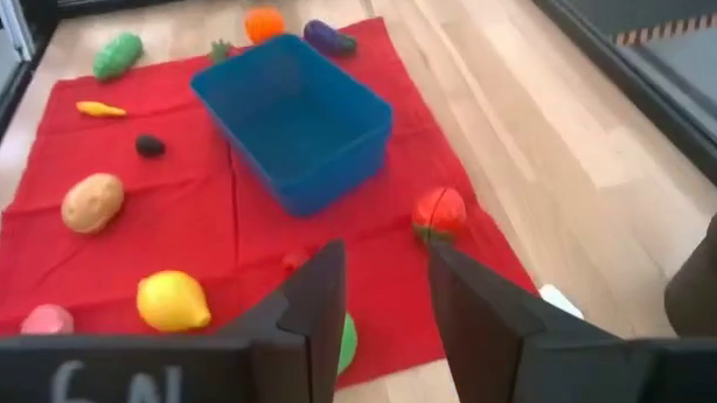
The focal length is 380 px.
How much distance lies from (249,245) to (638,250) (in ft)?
1.094

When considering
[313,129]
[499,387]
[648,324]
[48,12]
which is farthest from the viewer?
[48,12]

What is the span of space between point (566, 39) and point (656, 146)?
201 millimetres

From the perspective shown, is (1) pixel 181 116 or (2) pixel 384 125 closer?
(2) pixel 384 125

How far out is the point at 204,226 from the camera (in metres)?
0.355

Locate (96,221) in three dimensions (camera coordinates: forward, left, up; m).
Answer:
(0.344, 0.242, -0.018)

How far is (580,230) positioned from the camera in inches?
13.09

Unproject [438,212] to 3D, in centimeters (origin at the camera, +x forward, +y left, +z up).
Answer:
(31.0, -6.5, -0.8)

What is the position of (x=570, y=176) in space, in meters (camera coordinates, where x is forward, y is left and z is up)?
(0.368, -0.205, 0.024)

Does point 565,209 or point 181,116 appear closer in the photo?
point 565,209

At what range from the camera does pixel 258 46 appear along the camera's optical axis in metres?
0.407

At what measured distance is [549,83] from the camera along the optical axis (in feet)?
1.484

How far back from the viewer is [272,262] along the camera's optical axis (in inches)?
12.93

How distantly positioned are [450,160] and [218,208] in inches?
9.20

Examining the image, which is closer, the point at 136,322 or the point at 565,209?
the point at 136,322

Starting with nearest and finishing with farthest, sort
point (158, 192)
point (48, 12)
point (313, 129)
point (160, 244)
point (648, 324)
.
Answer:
point (648, 324)
point (160, 244)
point (158, 192)
point (313, 129)
point (48, 12)

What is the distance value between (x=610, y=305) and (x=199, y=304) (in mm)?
314

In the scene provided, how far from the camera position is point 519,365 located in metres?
0.061

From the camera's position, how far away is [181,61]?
0.515 metres

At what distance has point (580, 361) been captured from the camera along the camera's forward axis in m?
0.047

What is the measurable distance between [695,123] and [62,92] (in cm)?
73.9

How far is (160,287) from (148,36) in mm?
452

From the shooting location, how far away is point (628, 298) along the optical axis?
294 millimetres
